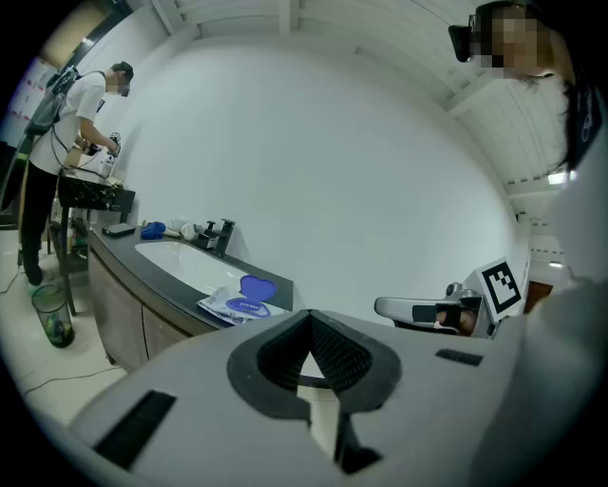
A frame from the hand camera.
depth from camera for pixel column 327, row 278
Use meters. about 0.766 m
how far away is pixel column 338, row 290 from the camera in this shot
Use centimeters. about 77.6 cm
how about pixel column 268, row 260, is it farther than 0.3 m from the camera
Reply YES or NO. YES
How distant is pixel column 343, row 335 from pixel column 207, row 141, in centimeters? about 108.7 cm
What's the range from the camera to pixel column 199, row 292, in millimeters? about 324 mm
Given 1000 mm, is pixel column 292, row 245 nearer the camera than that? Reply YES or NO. YES
